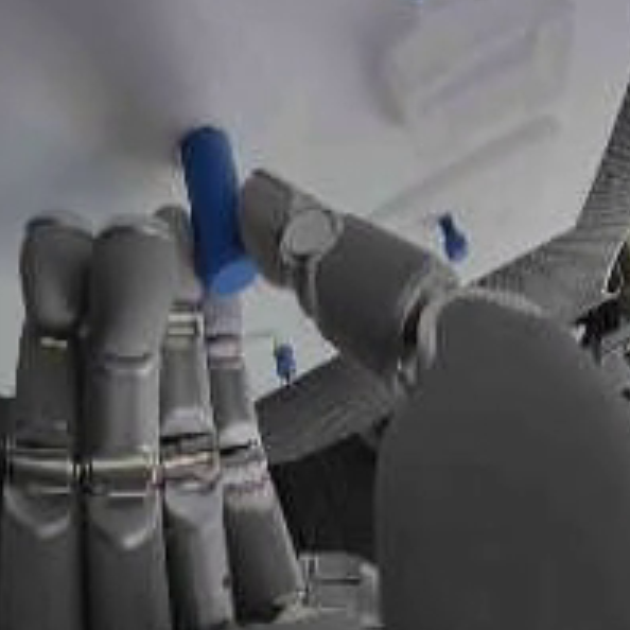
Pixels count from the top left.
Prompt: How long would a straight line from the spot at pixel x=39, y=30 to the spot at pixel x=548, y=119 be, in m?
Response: 0.213 metres

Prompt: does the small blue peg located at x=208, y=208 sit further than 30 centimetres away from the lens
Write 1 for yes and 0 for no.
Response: 0

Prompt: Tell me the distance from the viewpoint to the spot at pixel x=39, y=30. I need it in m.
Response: 0.090 metres

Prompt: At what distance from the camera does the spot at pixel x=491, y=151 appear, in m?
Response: 0.195 metres

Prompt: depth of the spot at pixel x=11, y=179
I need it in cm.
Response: 11.9 centimetres

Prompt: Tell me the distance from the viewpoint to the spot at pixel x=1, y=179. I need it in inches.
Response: 4.6 inches

